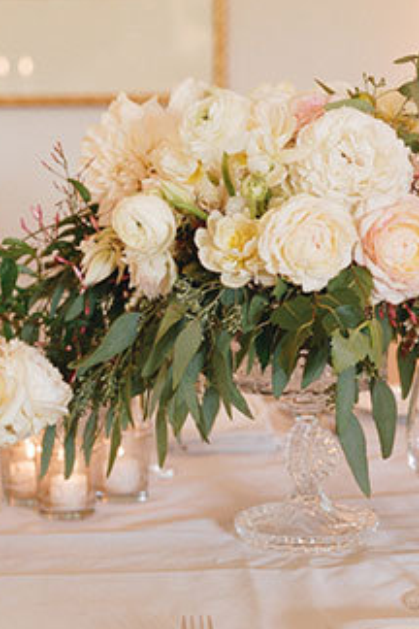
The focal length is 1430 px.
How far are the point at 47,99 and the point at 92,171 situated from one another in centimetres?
197

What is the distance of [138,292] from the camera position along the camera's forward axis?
1.44 metres

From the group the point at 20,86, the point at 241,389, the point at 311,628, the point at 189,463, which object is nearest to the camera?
the point at 311,628

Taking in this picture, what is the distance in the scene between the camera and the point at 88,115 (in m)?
3.46

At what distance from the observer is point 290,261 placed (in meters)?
1.31

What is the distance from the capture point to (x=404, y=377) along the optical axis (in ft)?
4.87

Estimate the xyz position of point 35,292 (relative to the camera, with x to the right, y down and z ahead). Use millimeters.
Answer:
(-185, -24, 1514)

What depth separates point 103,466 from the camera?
1.74 m

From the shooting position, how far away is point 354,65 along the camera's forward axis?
3.51 m

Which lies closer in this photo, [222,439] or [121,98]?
[121,98]

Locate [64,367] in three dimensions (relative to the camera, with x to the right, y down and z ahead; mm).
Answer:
(-153, 56, 1513)

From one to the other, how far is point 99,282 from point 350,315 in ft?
0.93

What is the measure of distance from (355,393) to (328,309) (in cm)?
9

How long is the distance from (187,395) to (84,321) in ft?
0.61

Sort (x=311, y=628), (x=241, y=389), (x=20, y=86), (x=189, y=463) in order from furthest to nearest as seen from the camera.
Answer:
(x=20, y=86)
(x=189, y=463)
(x=241, y=389)
(x=311, y=628)

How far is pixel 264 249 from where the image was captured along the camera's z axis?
51.9 inches

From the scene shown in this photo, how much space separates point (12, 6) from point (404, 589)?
231 cm

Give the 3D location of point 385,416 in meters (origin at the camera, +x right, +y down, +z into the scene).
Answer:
(0.17, 0.10, 1.41)

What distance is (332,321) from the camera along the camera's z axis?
1.34m

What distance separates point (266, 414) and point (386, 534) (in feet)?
1.84

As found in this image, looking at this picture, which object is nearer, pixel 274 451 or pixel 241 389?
pixel 241 389

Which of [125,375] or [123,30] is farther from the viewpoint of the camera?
[123,30]

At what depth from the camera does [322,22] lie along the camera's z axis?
3.48 meters
